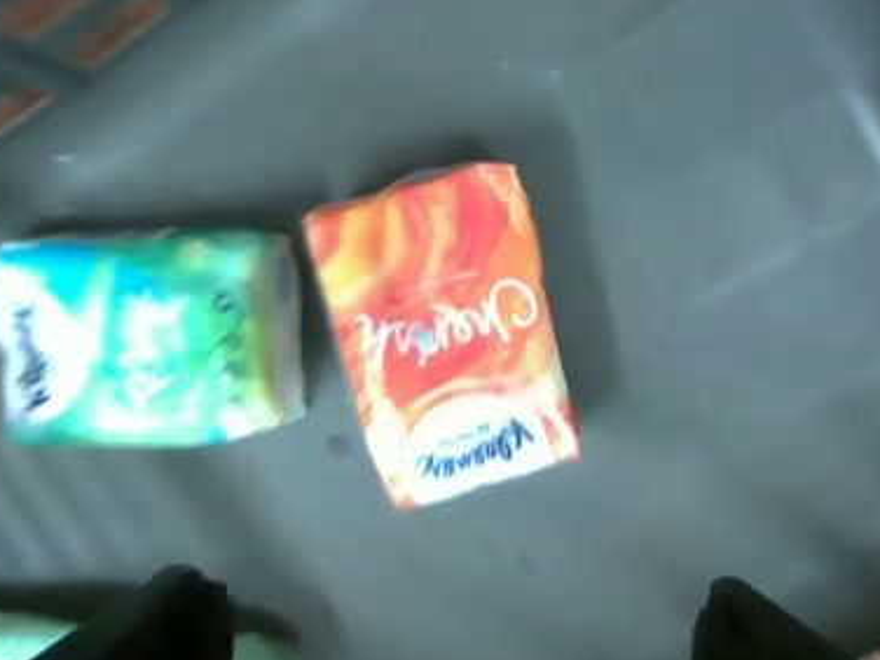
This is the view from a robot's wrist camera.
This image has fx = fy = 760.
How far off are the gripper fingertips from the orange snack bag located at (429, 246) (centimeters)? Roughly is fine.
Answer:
10 cm
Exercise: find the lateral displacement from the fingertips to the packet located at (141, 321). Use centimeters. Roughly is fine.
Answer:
8 cm to the left
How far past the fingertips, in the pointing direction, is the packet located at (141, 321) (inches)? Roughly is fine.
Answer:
4 in
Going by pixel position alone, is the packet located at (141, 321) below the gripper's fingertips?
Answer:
no
